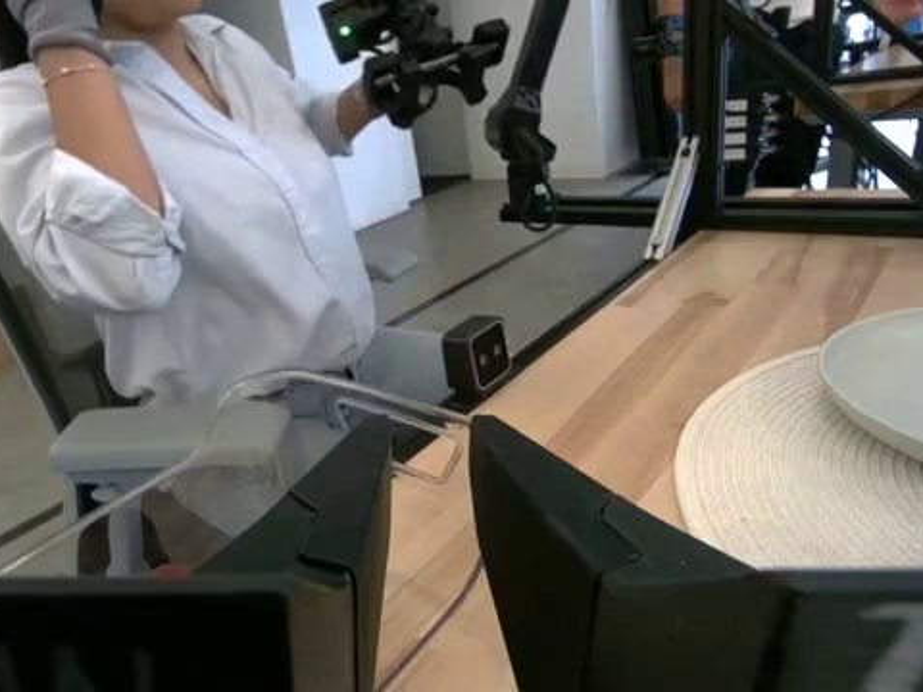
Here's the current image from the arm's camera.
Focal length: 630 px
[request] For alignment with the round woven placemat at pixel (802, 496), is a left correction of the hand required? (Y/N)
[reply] N
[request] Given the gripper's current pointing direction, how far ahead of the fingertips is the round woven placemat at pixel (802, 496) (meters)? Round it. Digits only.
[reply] 0.18
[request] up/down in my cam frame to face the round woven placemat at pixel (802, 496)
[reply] down
